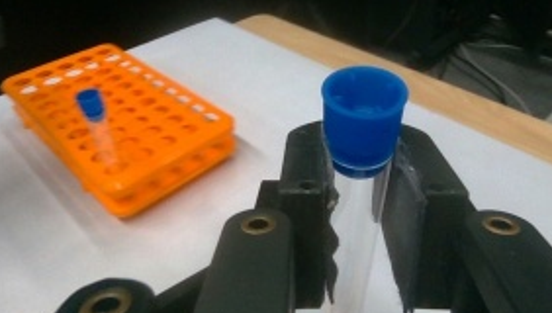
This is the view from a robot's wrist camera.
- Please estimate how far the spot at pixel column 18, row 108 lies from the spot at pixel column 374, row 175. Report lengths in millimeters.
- approx 460 millimeters
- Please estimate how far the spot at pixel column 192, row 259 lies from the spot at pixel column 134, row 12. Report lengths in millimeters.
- approx 1118 millimeters
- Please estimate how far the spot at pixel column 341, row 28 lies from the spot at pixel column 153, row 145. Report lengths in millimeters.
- approx 1447 millimeters
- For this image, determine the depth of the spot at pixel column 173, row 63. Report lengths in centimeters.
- About 57.3 centimeters from the camera.
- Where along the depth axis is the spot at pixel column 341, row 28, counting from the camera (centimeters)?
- Maybe 166.9 centimeters.
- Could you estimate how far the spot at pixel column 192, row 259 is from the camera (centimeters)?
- It's 33.2 centimeters away.
